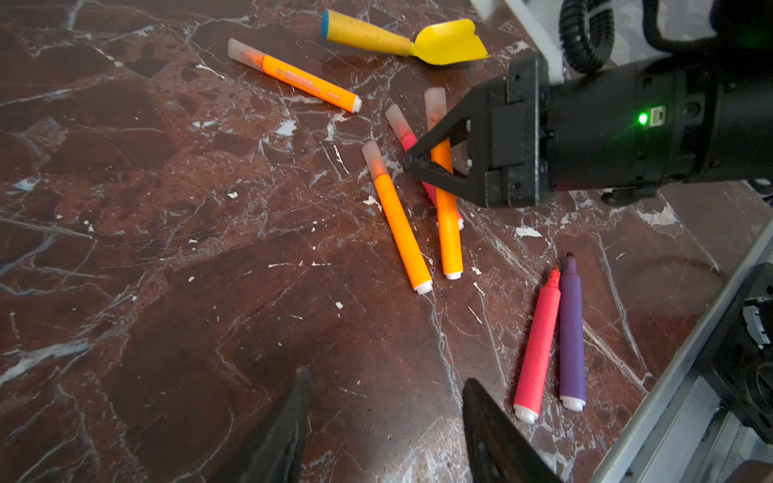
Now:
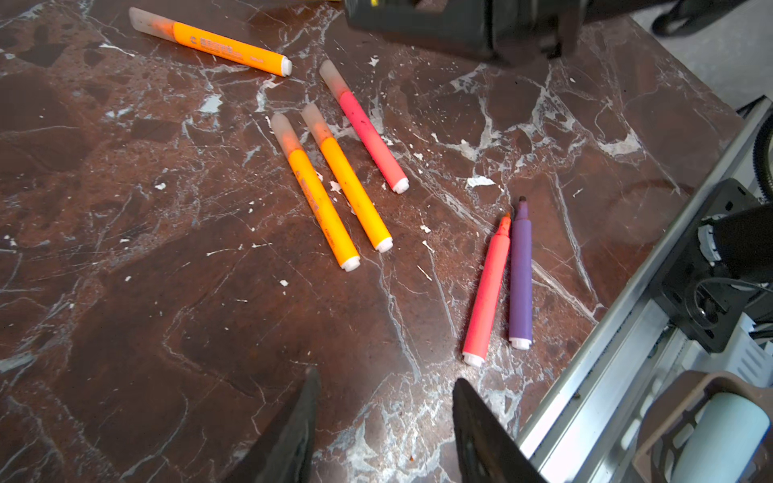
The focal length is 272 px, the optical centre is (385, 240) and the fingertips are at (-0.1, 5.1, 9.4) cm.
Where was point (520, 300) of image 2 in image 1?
[572, 355]
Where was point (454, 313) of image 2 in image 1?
[504, 362]
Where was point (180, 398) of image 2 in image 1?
[226, 412]
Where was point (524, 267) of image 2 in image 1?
[575, 322]
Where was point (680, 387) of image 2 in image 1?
[747, 477]
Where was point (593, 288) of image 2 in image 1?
[641, 355]
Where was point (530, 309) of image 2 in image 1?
[582, 367]
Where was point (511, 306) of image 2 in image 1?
[561, 361]
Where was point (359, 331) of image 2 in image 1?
[409, 367]
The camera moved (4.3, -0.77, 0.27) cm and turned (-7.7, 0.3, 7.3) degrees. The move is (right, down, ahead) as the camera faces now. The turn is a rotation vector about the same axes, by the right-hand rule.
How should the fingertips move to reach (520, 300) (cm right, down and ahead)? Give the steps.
In image 1: (572, 355)
Lens distortion: small
With the camera's turn undone = (572, 355) rotated by (7.7, -0.3, -7.3) degrees = (573, 291)
Parallax in x = 573 - 520 = 53 px
Pixels from centre = 573 - 385 = 188 px
Depth = (focal length · move right - pixels from centre · move ahead) / parallax = (272 · 4.3 - 188 · 0.27) / 53 = (1169.6 - 50.76) / 53 = 1118.84 / 53 = 21.1 cm
Right of the camera ≈ 10.5 cm
Down from the camera ≈ 4.3 cm
Offset = (right, down, depth) - fingertips = (10.5, 4.3, 21.1) - (-0.1, 5.1, 9.4) = (10.6, -0.8, 11.7) cm
Between the fingers? no
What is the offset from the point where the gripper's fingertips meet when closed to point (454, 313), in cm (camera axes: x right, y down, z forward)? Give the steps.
In image 1: (504, 362)
Lens distortion: small
With the camera's turn undone = (504, 362) rotated by (7.7, -0.3, -7.3) degrees = (509, 305)
Parallax in x = 509 - 454 = 55 px
Pixels from centre = 509 - 385 = 124 px
Depth = (focal length · move right - pixels from centre · move ahead) / parallax = (272 · 4.3 - 124 · 0.27) / 55 = (1169.6 - 33.48) / 55 = 1136.12 / 55 = 20.7 cm
Right of the camera ≈ 5.3 cm
Down from the camera ≈ 5.3 cm
Offset = (right, down, depth) - fingertips = (5.3, 5.3, 20.7) - (-0.1, 5.1, 9.4) = (5.4, 0.2, 11.3) cm
Between the fingers? no
